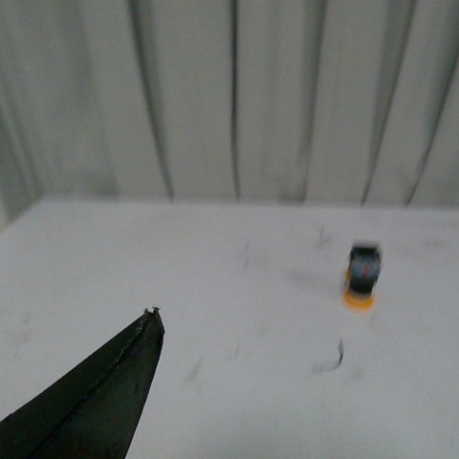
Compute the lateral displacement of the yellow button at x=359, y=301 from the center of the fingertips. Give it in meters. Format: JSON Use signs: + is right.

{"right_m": 0.092}

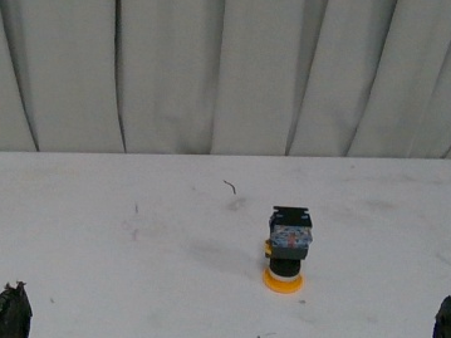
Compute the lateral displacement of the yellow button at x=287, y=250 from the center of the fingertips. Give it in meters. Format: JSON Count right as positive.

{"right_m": 0.087}

